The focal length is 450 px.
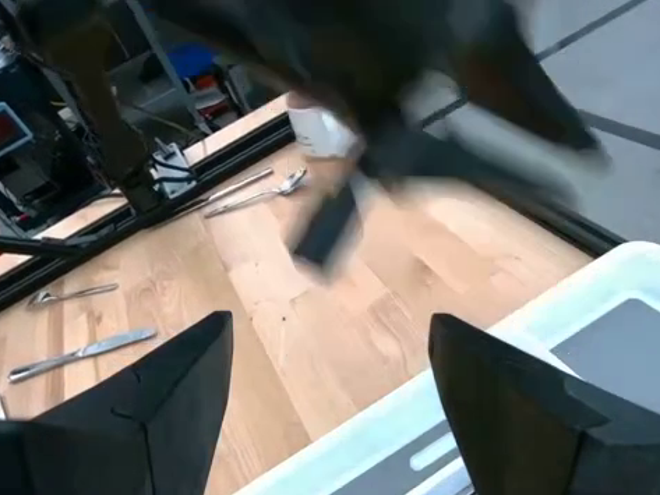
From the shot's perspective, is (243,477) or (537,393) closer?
(537,393)

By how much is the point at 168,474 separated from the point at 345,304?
0.41 meters

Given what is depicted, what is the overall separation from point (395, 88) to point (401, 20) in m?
0.04

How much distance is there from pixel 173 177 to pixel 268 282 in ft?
1.02

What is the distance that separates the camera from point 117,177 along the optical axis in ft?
2.06

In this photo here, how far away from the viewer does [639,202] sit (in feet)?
5.05

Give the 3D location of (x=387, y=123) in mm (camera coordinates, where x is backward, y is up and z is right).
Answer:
(-178, 48, 22)

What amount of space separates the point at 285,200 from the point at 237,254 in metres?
0.11

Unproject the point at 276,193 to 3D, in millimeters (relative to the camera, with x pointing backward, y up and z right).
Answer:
(-655, 79, -79)

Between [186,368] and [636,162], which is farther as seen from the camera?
[636,162]

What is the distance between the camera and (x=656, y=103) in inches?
72.95

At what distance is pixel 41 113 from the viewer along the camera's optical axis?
7.527 ft

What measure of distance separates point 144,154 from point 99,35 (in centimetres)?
23.3

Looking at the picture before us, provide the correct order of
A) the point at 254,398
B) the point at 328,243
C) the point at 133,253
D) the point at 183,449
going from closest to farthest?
the point at 183,449 < the point at 328,243 < the point at 254,398 < the point at 133,253

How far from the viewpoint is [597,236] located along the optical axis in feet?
1.39

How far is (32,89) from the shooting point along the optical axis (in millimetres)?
2215

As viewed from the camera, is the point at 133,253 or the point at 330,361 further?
the point at 133,253

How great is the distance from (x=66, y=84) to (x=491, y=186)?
444mm

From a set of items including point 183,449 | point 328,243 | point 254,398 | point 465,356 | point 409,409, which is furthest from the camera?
point 254,398

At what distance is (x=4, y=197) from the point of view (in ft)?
8.04

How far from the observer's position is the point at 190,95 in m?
2.80

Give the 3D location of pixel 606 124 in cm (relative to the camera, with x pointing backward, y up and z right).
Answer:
(-185.9, 48.3, 108.1)

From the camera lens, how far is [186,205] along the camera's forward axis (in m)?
0.71
